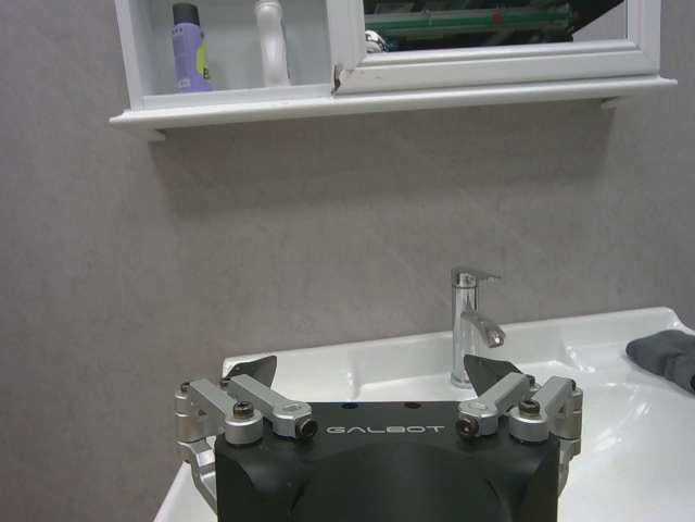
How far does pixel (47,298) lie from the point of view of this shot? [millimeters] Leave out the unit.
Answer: 686
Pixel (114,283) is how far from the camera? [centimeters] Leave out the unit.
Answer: 69.1
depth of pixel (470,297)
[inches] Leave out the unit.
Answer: 25.7
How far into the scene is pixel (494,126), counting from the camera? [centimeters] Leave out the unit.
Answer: 71.4
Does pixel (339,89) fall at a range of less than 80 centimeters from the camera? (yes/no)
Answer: yes
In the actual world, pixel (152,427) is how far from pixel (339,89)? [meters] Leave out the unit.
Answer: 0.629
